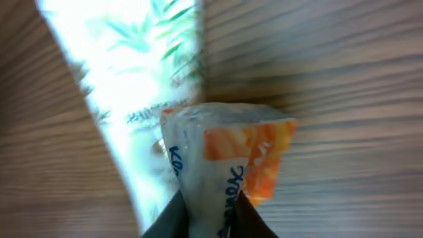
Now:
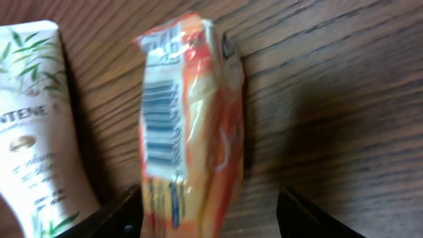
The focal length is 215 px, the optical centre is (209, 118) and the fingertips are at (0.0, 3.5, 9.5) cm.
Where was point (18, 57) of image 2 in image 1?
[159, 33]
